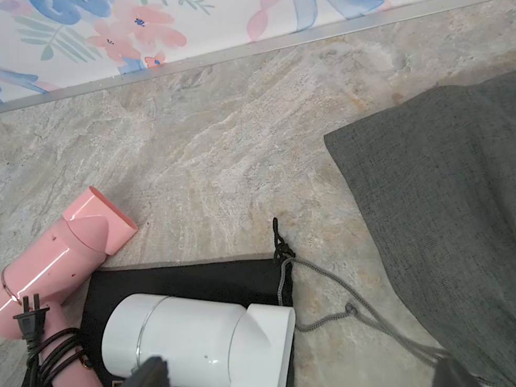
- After turning this image 90 degrees to the left, is the grey pouch in the bottom or top half?
= top
- With image rows numbered from the top starting at zero, is the row number of the pink hair dryer at (53, 281) smaller than that of the white dryer at (195, 346)?
= yes
- If this image had been mistakenly mirrored left-to-right, on which side of the white dryer at (195, 346) would the grey pouch appear, right or left?
= left
- Which side of the pink hair dryer at (53, 281), left or right, should a spoon go if it must sit between the pink hair dryer at (53, 281) and the white dryer at (195, 346) in the picture?
= right
